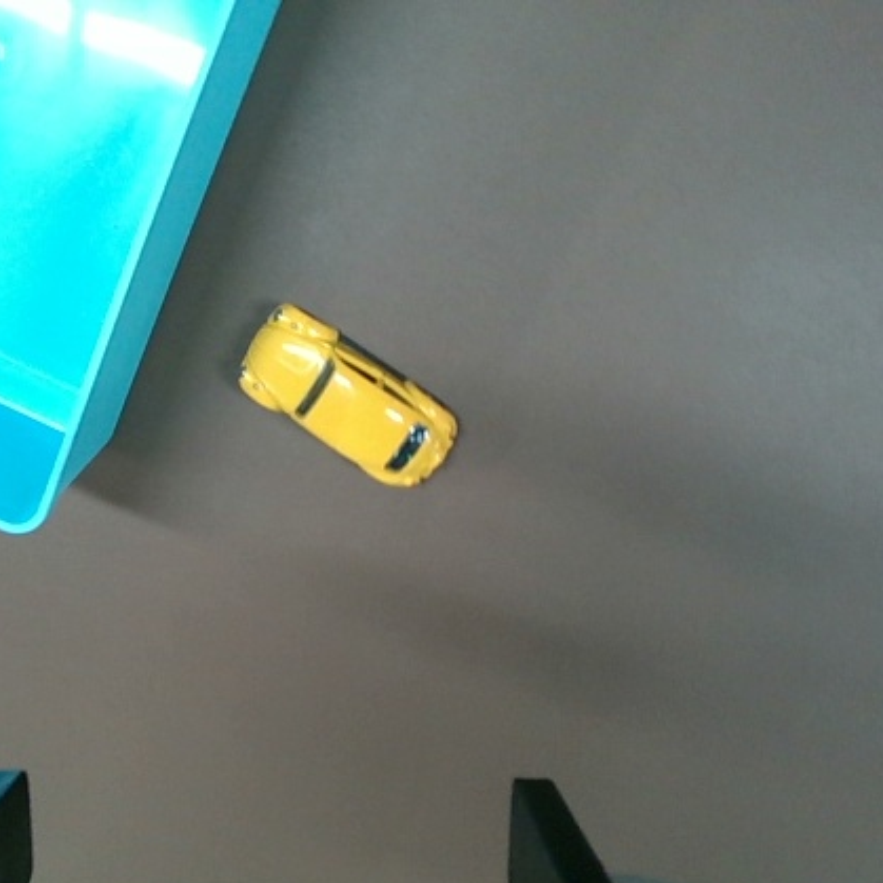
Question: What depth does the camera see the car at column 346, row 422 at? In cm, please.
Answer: ~37.2 centimeters

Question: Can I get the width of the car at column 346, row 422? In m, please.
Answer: ~0.045 meters

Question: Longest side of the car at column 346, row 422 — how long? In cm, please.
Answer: ~10.5 centimeters

